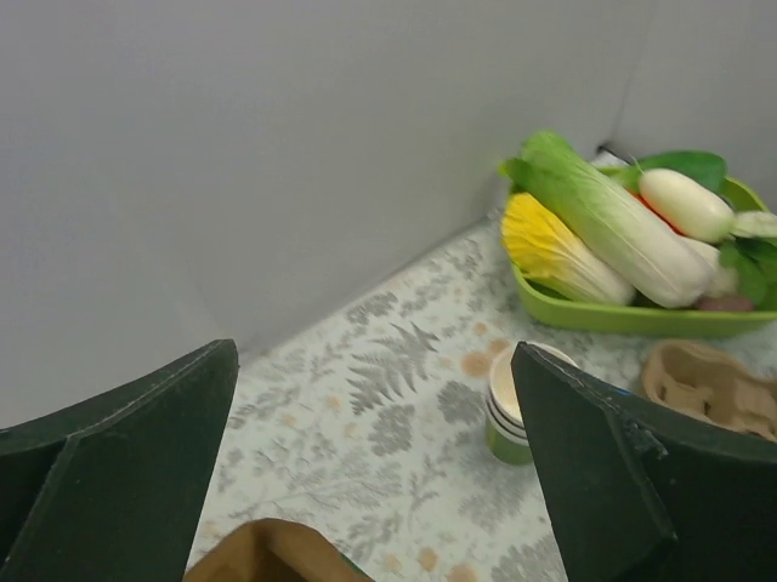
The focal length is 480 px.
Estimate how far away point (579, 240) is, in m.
0.61
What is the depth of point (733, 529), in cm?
5.9
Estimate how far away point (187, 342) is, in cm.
57.6
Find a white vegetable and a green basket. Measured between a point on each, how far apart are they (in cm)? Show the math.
White vegetable: pixel (688, 206), depth ~ 59.8 cm
Green basket: pixel (546, 306), depth ~ 59.4 cm
Gap across the image ~ 22.3 cm
Depth gap = 59.8 - 59.4 = 0.4 cm
Distance = sqrt(gap across the image**2 + depth gap**2) = sqrt(22.3**2 + 0.4**2) = 22.3 cm
